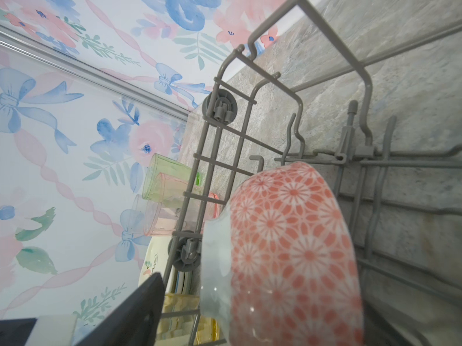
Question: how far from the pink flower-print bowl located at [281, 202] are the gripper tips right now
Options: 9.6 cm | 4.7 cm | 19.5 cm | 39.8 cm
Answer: 4.7 cm

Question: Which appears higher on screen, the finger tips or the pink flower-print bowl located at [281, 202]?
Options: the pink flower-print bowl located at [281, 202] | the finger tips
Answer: the pink flower-print bowl located at [281, 202]

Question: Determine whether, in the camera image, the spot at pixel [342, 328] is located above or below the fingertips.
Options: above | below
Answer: below

